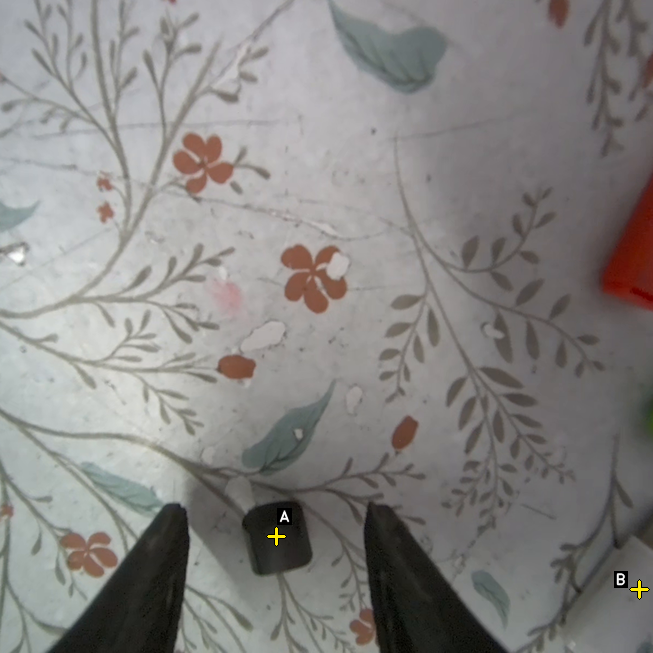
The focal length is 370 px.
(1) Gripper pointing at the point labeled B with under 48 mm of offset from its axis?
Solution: no
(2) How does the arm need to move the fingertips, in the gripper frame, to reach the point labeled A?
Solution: 0 mm to the left, 4 mm down, 1 mm forward
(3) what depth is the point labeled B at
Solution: 106 mm
